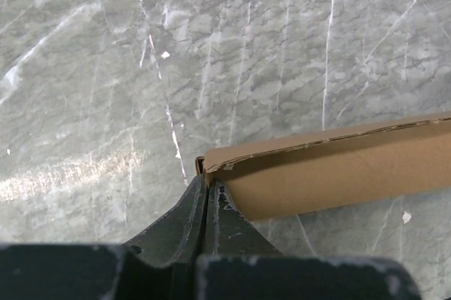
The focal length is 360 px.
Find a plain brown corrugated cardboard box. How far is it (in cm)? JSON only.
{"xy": [331, 168], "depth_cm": 15.0}
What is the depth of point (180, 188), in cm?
28.1
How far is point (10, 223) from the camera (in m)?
0.262
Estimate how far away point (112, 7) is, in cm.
29.8
